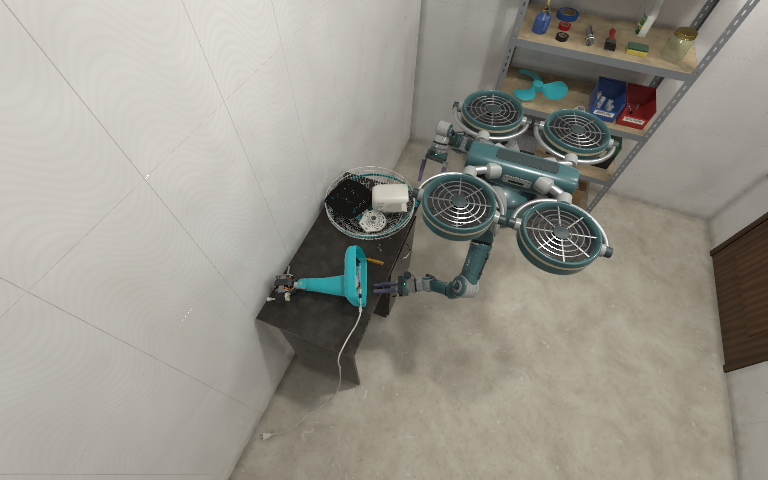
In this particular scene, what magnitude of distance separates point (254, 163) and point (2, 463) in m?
0.909

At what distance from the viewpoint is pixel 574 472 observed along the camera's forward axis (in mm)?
1856

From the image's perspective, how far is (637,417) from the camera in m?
2.001

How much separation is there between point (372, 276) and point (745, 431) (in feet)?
7.055

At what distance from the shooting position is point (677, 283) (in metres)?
2.460

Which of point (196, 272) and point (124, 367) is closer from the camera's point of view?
point (124, 367)

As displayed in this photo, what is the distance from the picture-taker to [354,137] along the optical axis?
196.1cm

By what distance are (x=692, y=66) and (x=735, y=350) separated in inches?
64.67

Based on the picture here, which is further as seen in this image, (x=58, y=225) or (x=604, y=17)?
(x=604, y=17)

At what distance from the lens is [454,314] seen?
2.323m

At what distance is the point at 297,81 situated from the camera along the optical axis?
4.175 feet

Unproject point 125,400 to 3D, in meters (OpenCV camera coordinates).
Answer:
(-0.708, 0.440, 0.984)

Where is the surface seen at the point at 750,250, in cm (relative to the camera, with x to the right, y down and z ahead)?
(228.9, 6.6, 224.2)

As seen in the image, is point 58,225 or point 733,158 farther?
point 733,158

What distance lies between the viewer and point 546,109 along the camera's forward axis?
214.0cm

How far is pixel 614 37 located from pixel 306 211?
6.021 feet

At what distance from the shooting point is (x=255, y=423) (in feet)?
6.353

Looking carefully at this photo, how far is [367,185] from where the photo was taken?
1928 mm

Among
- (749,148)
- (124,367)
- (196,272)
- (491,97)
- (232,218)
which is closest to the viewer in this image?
(124,367)

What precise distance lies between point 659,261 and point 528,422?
155.2 centimetres

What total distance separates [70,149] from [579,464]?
241.3 cm

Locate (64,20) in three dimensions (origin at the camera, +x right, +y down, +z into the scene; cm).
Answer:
(-52.2, -35.8, 58.6)

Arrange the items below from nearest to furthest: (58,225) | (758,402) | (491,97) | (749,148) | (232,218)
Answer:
(58,225) < (232,218) < (491,97) < (758,402) < (749,148)
